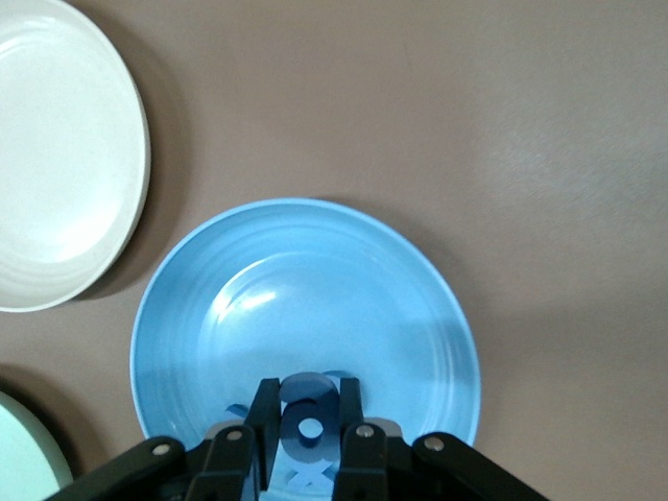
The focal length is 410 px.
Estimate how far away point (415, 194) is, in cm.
23.0
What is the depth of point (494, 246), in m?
0.222
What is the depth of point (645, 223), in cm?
20.6
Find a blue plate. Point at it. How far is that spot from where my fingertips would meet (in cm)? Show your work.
Where the fingertips would meet: at (309, 399), depth ~ 16.4 cm
Blue plate: at (284, 287), depth ~ 24.0 cm
Forward = object depth - fingertip depth = 24.0 - 16.4 = 7.6 cm
Right of the fingertips ~ -2.0 cm
Down from the fingertips ~ -3.9 cm
Distance = sqrt(forward**2 + right**2 + down**2) = sqrt(7.6**2 + (-2.0)**2 + (-3.9)**2) = 8.8 cm
